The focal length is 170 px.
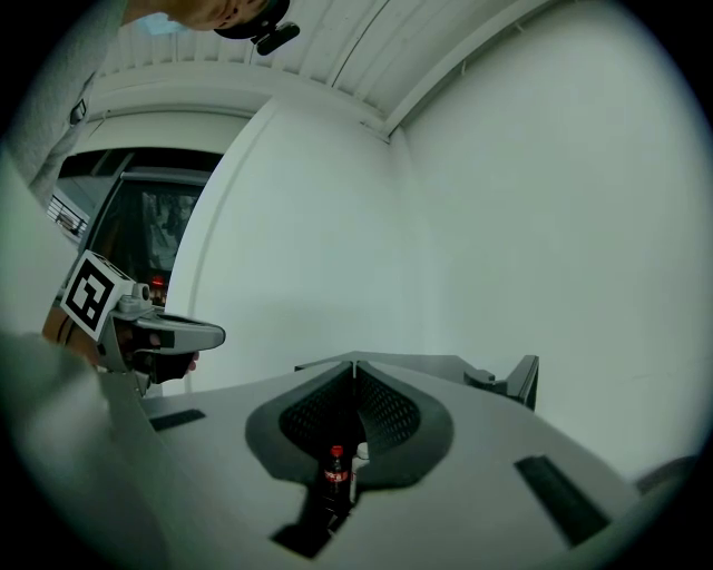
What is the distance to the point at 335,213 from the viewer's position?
31.23 inches

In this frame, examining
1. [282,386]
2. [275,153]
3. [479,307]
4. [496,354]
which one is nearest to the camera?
[282,386]

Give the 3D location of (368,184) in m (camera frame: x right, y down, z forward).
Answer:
(0.072, -0.600, 0.954)

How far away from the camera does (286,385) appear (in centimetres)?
7.1

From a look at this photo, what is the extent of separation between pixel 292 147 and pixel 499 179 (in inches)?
41.23

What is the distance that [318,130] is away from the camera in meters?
0.882

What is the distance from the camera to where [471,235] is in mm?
636

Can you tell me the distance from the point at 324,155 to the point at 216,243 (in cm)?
77.1

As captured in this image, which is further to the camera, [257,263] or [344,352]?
[344,352]

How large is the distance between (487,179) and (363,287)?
763 mm

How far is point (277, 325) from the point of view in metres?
0.567

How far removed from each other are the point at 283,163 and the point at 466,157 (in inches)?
37.16

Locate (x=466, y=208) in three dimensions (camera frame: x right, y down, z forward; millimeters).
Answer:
(511, -338, 667)

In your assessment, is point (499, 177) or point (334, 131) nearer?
point (499, 177)

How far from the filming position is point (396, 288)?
2.823ft

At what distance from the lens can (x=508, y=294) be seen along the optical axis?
0.483m

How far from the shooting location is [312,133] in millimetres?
855
